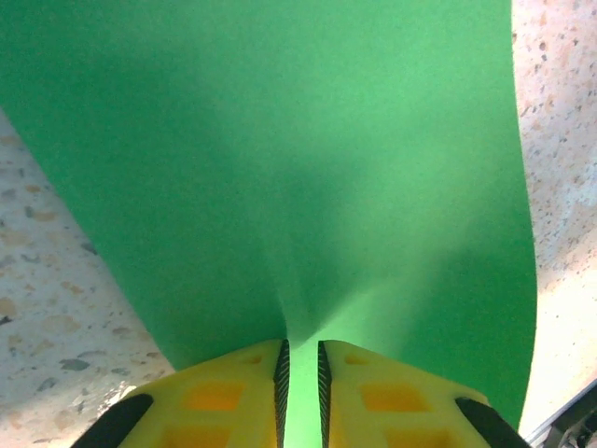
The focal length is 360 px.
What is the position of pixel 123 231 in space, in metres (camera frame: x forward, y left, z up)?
(0.065, 0.031, -0.001)

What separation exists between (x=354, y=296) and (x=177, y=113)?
0.216 feet

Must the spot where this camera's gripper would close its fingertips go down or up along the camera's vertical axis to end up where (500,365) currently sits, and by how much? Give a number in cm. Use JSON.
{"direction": "down", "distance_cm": 2.7}

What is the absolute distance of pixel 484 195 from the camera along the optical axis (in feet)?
0.356

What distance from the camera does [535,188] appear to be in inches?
4.89

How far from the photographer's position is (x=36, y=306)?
0.063m

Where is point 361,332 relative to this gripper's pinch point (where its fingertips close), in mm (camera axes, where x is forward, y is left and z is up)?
(15, -18, 2)

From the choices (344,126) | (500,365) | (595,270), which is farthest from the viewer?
(595,270)

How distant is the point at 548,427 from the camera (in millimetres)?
303

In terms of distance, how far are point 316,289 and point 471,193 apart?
0.054 m

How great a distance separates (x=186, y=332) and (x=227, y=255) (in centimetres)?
2.0

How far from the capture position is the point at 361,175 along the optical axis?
0.085 m

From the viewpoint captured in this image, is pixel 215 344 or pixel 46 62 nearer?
pixel 46 62

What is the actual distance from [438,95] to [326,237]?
4.3 centimetres

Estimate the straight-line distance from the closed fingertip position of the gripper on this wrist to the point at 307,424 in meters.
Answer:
0.036

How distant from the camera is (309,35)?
6.6 cm

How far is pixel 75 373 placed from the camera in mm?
72

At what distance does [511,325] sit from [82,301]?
15.4 cm

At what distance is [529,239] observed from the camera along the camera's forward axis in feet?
0.421

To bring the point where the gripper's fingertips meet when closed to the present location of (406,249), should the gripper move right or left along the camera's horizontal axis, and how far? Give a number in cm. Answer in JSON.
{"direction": "right", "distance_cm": 2.9}

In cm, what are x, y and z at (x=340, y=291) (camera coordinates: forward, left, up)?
(9.8, -1.1, -1.8)

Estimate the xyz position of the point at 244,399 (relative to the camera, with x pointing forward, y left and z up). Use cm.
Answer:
(6.3, 0.9, -3.1)

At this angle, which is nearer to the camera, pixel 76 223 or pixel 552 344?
pixel 76 223

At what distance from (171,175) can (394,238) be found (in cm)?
6.1

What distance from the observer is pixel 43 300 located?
63 millimetres

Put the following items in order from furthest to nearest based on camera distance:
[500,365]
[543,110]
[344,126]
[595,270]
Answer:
[595,270]
[500,365]
[543,110]
[344,126]

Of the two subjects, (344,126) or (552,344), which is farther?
(552,344)
